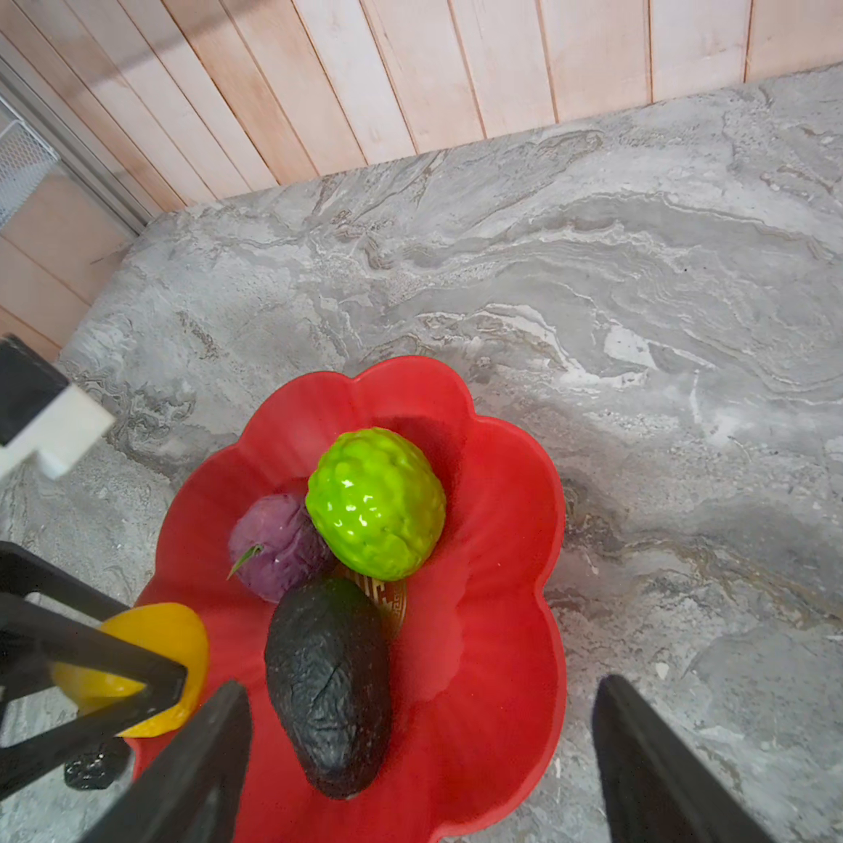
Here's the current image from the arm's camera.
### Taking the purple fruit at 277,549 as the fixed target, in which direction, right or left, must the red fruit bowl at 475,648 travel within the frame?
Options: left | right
left

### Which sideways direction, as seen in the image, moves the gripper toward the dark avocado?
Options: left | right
left

